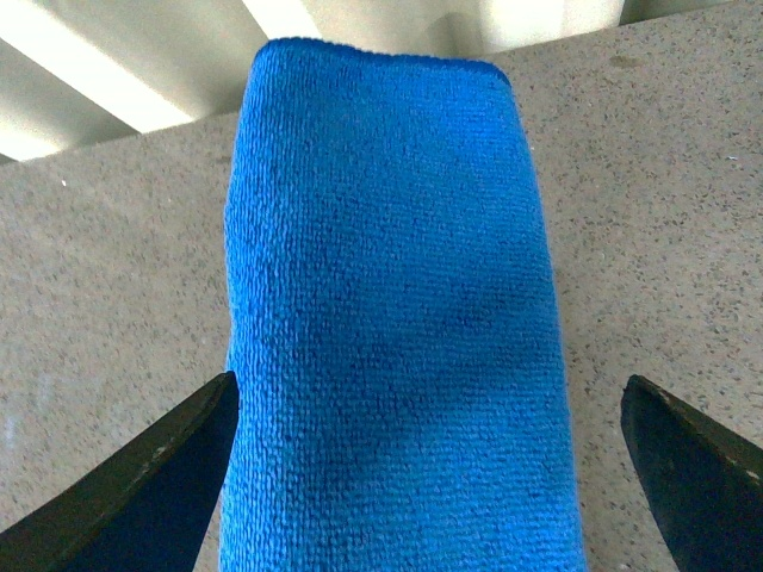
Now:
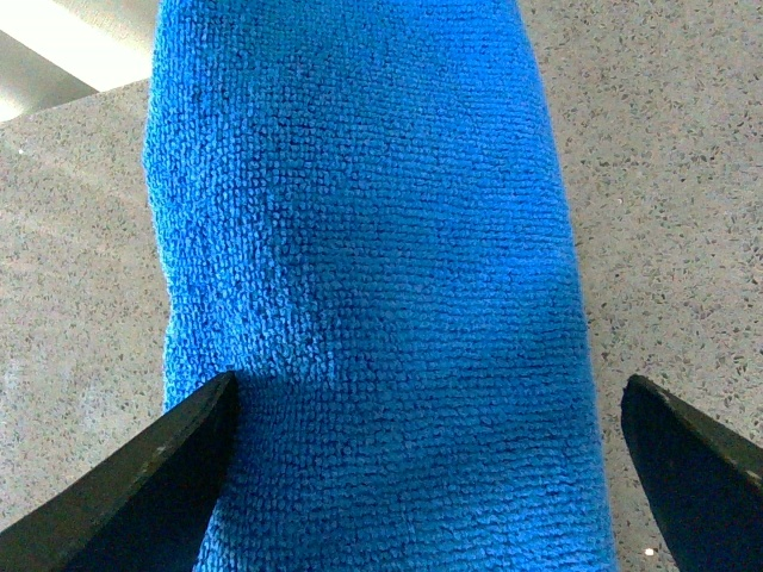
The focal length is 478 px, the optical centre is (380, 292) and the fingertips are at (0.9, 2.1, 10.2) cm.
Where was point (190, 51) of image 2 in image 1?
[269, 136]
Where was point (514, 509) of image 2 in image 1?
[503, 505]
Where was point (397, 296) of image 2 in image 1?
[415, 338]
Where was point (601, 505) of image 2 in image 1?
[572, 506]
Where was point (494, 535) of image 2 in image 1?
[487, 524]
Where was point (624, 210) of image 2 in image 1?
[606, 263]
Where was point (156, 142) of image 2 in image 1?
[238, 200]
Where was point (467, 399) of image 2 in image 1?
[470, 418]
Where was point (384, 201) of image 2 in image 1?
[410, 262]
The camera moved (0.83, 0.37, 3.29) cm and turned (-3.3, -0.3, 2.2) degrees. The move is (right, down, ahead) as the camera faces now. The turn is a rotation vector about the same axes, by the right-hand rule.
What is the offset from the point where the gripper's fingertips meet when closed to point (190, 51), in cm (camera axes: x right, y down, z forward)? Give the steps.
Same point in image 1: (269, 136)
Lens distortion: small
Corrected for the turn = (269, 136) rotated by (3.3, 0.3, -2.2) degrees = (263, 110)
Shift in x = 263 - 190 = 73 px
Pixels from centre = 263 - 380 = -117 px
Depth = (focal length * move right - pixels from centre * move ahead) / shift = (478 * 0.83 - (-117) * 3.29) / 73 = (396.74 - (-384.93)) / 73 = 781.67 / 73 = 10.7 cm
Right of the camera = (x - centre x) * depth / focal length = (190 - 380) * 10.7 / 478 = -4.3 cm
Down from the camera = (y - centre y) * depth / focal length = (51 - 292) * 10.7 / 478 = -5.4 cm
Offset = (right, down, depth) - fingertips = (-4.3, -5.4, 10.7) - (0.9, 2.1, 10.2) = (-5.2, -7.5, 0.5) cm
Would closing now pinch that exact spot? no
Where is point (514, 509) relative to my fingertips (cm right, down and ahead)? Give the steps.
Same point in image 1: (503, 505)
Lens distortion: small
Corrected for the turn = (503, 505) rotated by (3.3, 0.3, -2.2) degrees = (510, 468)
Shift in y = 468 - 509 = -41 px
Pixels from centre = 468 - 292 = 176 px
Depth = (focal length * move down - pixels from centre * move ahead) / shift = (478 * 0.37 - 176 * 3.29) / (-41) = (176.86 - 579.04) / (-41) = -402.18 / (-41) = 9.8 cm
Right of the camera = (x - centre x) * depth / focal length = (514 - 380) * 9.8 / 478 = 2.7 cm
Down from the camera = (y - centre y) * depth / focal length = (509 - 292) * 9.8 / 478 = 4.4 cm
Offset = (right, down, depth) - fingertips = (2.7, 4.4, 9.8) - (0.9, 2.1, 10.2) = (1.8, 2.3, -0.4) cm
Would closing now pinch that exact spot? no
